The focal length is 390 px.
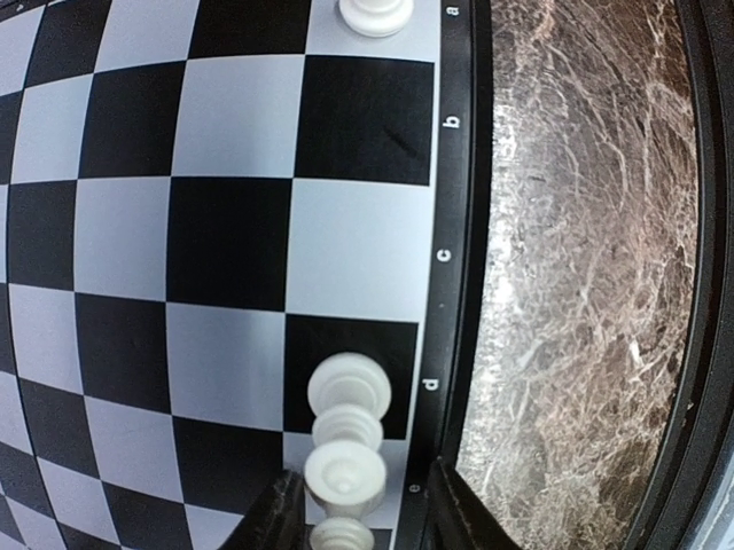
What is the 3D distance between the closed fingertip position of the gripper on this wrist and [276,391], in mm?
34

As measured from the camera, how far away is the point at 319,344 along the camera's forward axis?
92 mm

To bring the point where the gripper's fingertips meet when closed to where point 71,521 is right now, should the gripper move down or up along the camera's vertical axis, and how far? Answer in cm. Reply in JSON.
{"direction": "down", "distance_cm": 3.9}

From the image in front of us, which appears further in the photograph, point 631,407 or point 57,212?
point 631,407

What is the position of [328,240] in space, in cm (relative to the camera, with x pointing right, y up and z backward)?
(-0.6, 0.8, -8.9)

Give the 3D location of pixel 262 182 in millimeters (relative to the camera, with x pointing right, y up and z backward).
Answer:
(-22, 22, -88)

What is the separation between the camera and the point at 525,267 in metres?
0.106

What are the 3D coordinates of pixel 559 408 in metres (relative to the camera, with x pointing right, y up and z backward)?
(0.065, -0.043, -0.111)

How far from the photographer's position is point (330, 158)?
88 mm

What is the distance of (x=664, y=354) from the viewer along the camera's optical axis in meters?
0.109

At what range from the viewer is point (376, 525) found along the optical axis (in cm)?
9.8

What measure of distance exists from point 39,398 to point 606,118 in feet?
0.668

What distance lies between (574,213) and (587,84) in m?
0.043

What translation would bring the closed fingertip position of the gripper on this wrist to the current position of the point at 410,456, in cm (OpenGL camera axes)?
(1.1, 0.7, -0.3)

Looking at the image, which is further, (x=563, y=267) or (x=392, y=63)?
(x=563, y=267)

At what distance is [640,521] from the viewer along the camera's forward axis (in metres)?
0.117

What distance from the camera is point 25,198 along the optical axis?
0.291ft

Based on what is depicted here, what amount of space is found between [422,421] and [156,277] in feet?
0.250

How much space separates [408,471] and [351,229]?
0.065 meters

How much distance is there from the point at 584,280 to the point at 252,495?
0.381 feet

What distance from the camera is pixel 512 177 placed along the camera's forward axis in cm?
10.3

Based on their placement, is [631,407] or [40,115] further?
[631,407]

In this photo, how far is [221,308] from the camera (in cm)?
9.1

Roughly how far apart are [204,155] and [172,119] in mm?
14

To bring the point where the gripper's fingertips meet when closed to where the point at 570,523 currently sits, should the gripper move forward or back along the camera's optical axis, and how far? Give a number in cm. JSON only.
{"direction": "forward", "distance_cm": 2.4}
